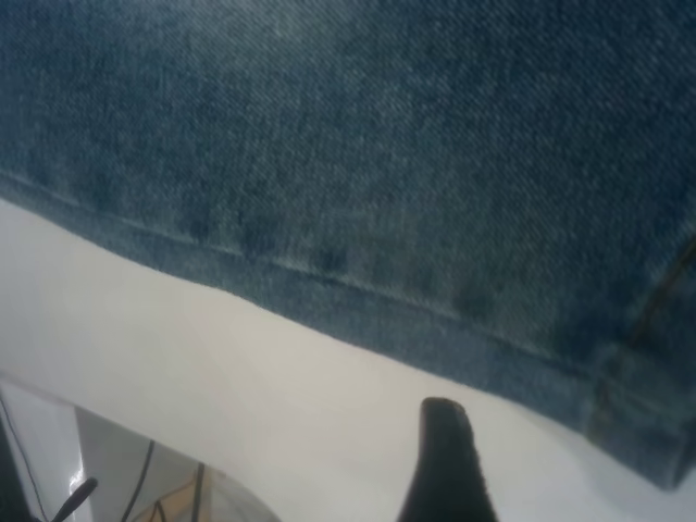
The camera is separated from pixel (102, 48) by 15.8 cm.
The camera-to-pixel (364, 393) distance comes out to 18.1 cm.
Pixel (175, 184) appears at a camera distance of 16.1 cm.
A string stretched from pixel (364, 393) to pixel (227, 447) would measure 6.4 cm.
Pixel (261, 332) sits 19.4 cm from the camera.
